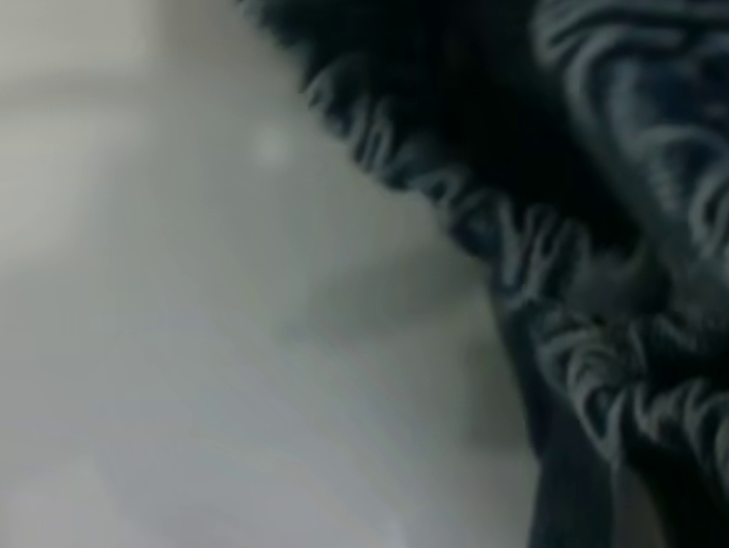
> please estimate depth for the spot at pixel (165, 329)
Answer in cm. Roughly is fine. Format: JSON
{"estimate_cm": 16}
> What depth does the camera see the spot at pixel (121, 368) at in cm? Roughly is fine. Format: JSON
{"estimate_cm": 16}
> From the spot at pixel (94, 513), how far is the spot at pixel (48, 302) in cm? Roughly is fine. Format: JSON
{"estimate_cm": 3}
> What depth does the camera see the spot at pixel (94, 513) at in cm? Roughly is fine. Format: JSON
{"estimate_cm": 16}
> the depth at the spot at pixel (46, 322) in cm? Roughly is fine. Format: JSON
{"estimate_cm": 16}
